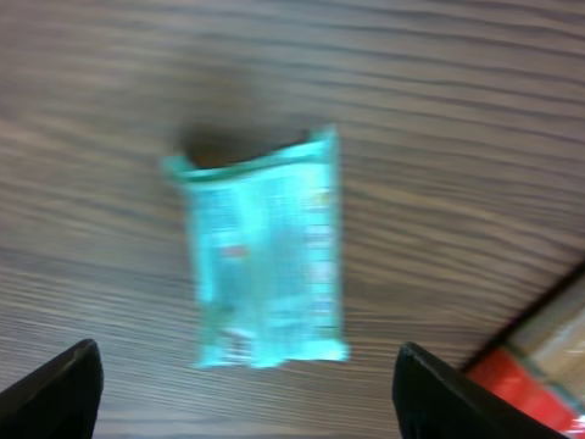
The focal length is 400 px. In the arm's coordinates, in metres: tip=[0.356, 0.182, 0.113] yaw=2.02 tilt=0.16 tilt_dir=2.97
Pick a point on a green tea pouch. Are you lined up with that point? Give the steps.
Green tea pouch: pixel (263, 200)
Spot straight below the gripper: (228, 228)
Offset right in the image ~ 0.017 m
Offset up in the image ~ 0.013 m
Image right, in the arm's axes = (cos(yaw), sin(yaw)) = (cos(2.02), sin(2.02)) = (-0.434, 0.901)
Image up, in the arm's axes = (-sin(yaw), cos(yaw)) = (-0.901, -0.434)
Move = offset right * image right + offset up * image up = 0.017 * (-0.434, 0.901) + 0.013 * (-0.901, -0.434) = (-0.019, 0.010) m
Goal = tip + move = (0.356, 0.182) + (-0.019, 0.010) = (0.337, 0.192) m
Distance to move = sqrt((-0.019)**2 + 0.010**2) = 0.021 m
Lined up (within 0.02 m)? 0.021 >= 0.02, so no
